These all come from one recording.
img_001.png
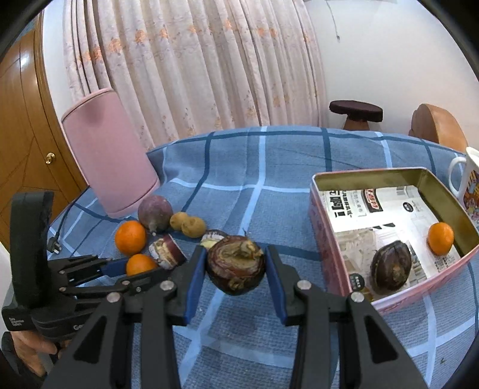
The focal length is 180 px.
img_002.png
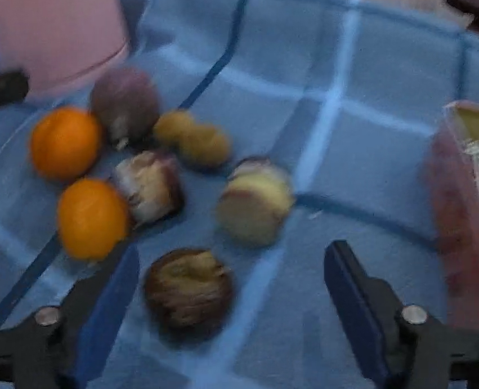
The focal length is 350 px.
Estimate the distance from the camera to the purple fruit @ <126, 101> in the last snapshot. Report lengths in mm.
197
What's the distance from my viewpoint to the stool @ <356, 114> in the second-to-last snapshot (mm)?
1370
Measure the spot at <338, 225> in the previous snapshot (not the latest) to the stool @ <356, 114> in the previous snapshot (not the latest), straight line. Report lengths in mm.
1882
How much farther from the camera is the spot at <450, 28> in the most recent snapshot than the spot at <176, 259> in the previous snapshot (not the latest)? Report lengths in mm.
65
